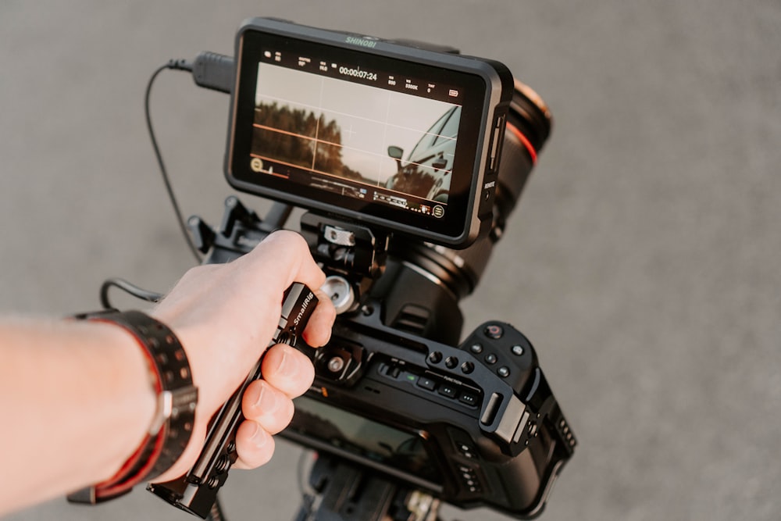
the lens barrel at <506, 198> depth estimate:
26 inches
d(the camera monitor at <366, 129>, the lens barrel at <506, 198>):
5 inches
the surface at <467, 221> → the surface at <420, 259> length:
4 inches
